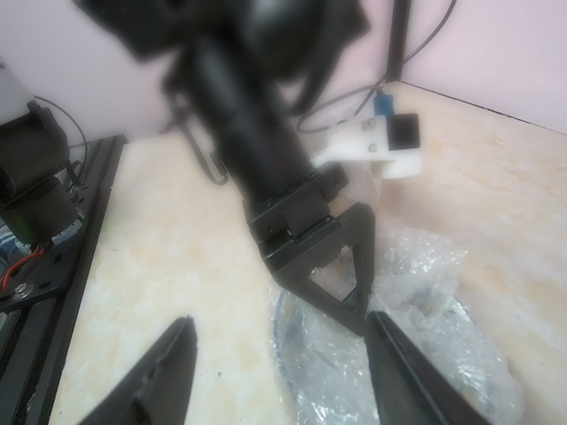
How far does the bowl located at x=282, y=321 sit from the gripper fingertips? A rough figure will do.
roughly 9cm
